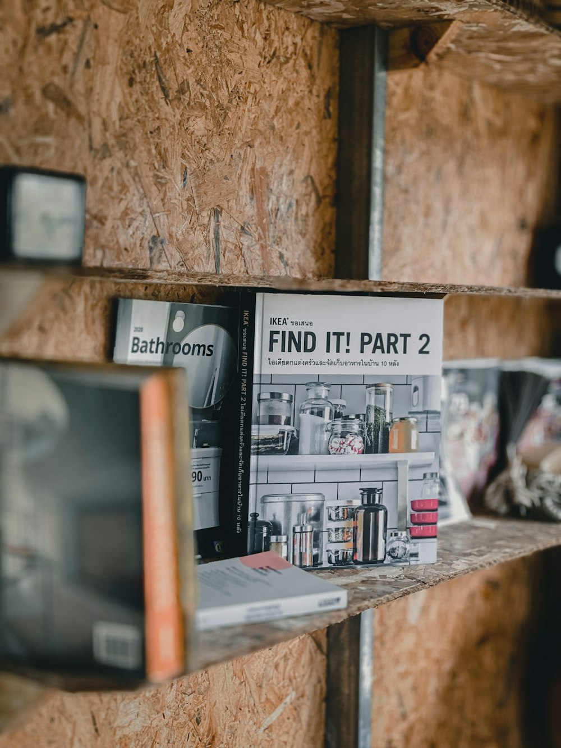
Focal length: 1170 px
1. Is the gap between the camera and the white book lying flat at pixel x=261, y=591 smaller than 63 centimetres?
no
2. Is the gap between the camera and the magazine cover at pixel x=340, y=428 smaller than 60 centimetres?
no
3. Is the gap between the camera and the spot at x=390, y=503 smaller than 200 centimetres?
yes
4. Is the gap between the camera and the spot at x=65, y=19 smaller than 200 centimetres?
yes
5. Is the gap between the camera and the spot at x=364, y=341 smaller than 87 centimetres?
no
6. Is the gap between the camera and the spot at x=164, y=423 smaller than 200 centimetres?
yes
